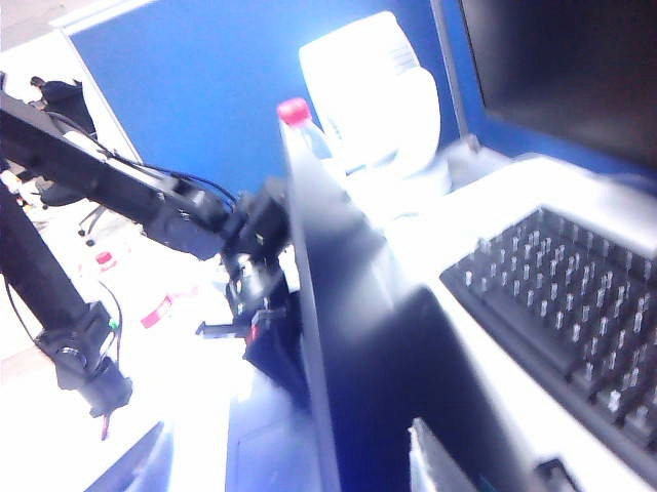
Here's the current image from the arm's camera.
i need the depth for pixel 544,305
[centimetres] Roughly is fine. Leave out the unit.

41

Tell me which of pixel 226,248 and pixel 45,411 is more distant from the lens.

pixel 45,411

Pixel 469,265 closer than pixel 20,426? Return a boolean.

true

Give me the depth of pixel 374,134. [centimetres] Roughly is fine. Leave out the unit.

70

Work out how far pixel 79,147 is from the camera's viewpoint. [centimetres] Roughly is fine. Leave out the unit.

44

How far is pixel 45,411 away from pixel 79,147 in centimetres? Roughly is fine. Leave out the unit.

41

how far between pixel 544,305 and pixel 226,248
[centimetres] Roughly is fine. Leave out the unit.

30

